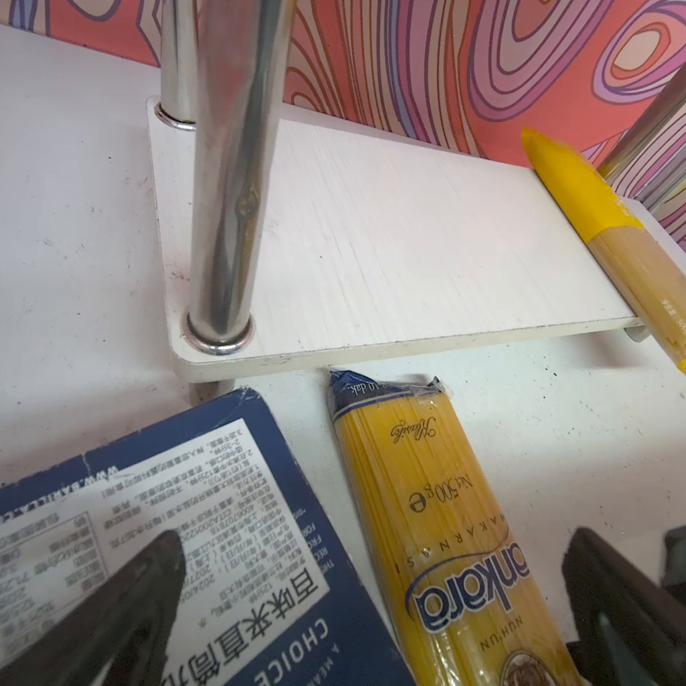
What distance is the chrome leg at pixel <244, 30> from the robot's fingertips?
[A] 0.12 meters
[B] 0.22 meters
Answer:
A
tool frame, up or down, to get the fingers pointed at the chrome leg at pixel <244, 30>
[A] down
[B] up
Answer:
B
